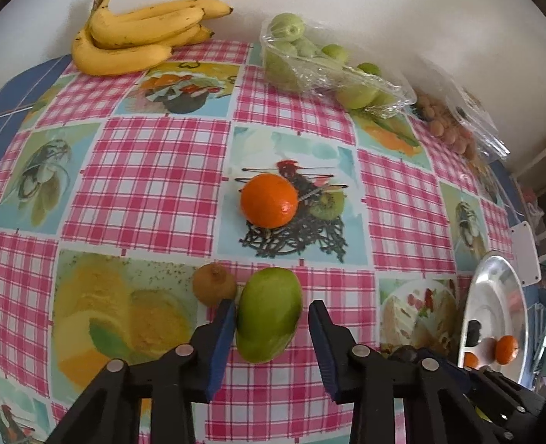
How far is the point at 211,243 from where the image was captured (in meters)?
0.153

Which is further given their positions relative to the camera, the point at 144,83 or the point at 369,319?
the point at 144,83

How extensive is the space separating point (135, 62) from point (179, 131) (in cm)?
13.6

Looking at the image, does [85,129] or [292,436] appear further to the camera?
[85,129]

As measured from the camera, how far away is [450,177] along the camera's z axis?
257 millimetres

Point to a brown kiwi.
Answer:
(214, 284)

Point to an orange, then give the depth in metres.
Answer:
[269,201], 0.144 metres

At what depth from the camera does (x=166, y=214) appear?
6.05 inches

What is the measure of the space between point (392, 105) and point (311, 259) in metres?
0.199

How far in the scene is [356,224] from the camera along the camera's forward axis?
18.6 centimetres

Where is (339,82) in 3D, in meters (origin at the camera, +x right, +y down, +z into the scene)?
(0.067, -0.144, 0.205)

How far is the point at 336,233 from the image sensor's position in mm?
178

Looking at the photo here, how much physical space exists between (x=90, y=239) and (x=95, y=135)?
0.105 meters

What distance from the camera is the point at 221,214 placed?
6.44 inches

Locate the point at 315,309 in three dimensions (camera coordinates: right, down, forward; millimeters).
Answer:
(20, 41, 104)

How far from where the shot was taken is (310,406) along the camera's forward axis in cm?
12.1

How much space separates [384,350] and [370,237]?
0.305 feet

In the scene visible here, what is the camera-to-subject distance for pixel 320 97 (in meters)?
0.237

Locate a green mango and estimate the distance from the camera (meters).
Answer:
(268, 315), 0.110 meters

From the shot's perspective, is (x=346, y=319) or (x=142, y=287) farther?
(x=346, y=319)
